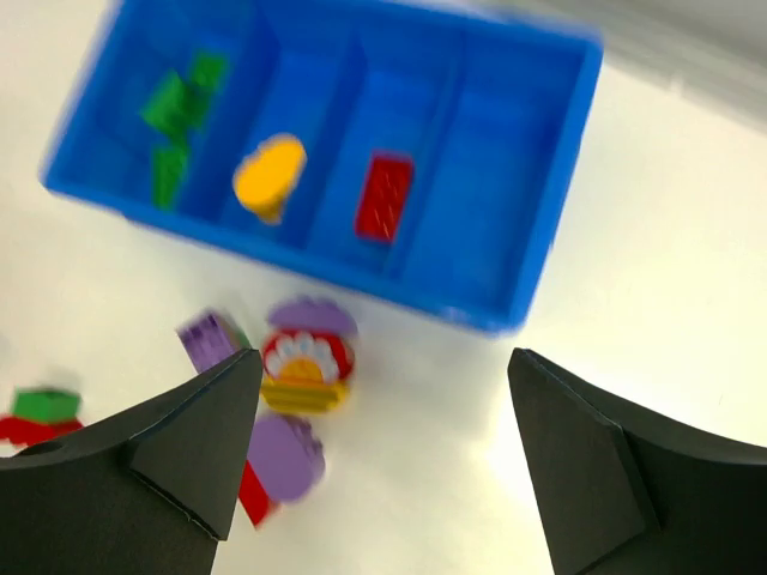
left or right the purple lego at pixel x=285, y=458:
Left
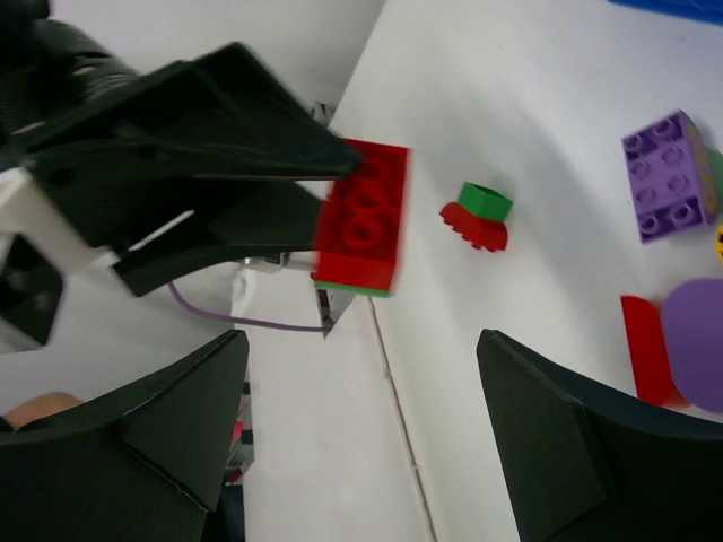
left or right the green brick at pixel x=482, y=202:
Right
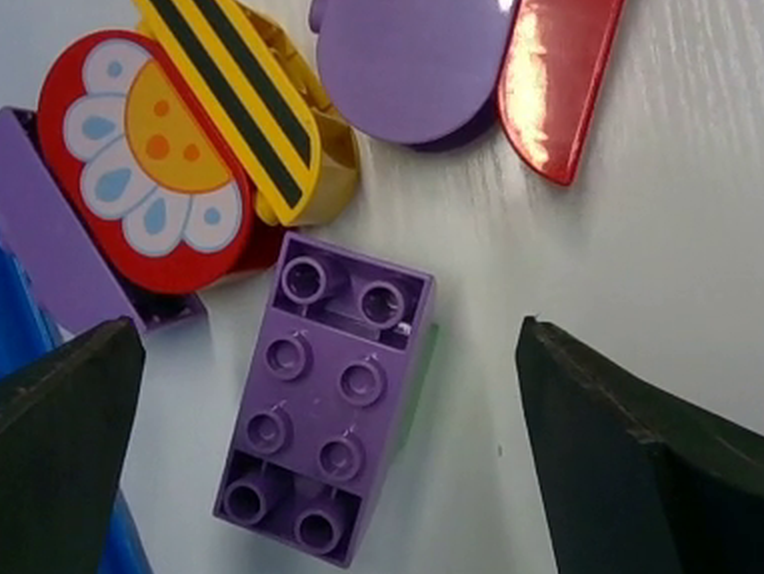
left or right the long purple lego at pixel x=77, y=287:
Left
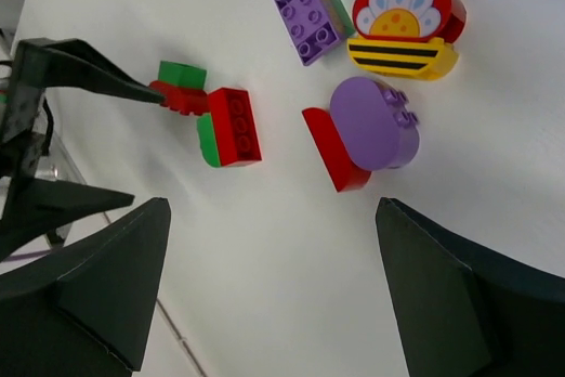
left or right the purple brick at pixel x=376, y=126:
Right
